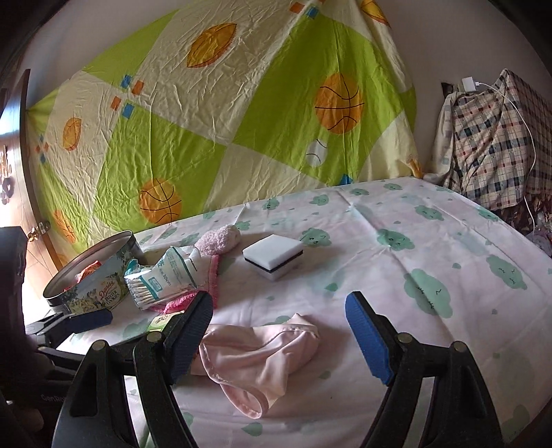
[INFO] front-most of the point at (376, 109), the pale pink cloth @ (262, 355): the pale pink cloth @ (262, 355)
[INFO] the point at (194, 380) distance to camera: 5.3 inches
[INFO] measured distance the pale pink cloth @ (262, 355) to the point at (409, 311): 5.0 inches
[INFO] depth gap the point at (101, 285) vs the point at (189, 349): 6.1 inches
